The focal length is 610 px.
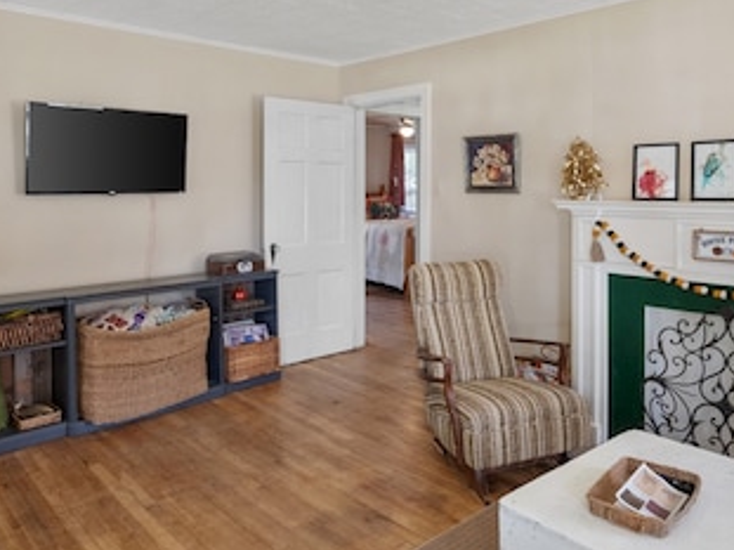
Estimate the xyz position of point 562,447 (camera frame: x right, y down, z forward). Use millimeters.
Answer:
(961, 816, 3052)

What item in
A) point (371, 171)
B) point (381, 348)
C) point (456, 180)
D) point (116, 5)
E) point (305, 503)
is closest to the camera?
point (305, 503)

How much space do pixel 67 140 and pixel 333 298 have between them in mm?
2293

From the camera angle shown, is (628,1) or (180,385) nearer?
(628,1)

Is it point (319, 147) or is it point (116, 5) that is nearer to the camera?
point (116, 5)

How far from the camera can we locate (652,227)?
3.11m

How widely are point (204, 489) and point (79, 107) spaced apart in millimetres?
2418

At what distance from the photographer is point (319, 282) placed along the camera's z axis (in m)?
5.03

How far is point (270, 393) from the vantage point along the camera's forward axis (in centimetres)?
437

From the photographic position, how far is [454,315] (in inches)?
136

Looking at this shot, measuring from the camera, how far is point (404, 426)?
3.74m

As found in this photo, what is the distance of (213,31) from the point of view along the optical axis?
4121 mm

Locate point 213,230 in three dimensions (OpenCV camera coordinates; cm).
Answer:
(-113, -36, 465)

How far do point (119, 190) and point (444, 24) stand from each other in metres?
2.39

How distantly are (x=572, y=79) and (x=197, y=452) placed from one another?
118 inches

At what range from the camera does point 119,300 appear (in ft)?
13.7

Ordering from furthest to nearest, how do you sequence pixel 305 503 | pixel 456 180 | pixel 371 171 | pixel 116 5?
pixel 371 171, pixel 456 180, pixel 116 5, pixel 305 503

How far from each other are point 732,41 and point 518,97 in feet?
4.26

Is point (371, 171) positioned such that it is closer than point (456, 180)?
No

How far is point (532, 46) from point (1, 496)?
12.2 feet

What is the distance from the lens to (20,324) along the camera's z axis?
3.58m

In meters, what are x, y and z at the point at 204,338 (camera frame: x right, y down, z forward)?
(-1.05, 0.39, 4.16)

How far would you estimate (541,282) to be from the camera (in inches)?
152
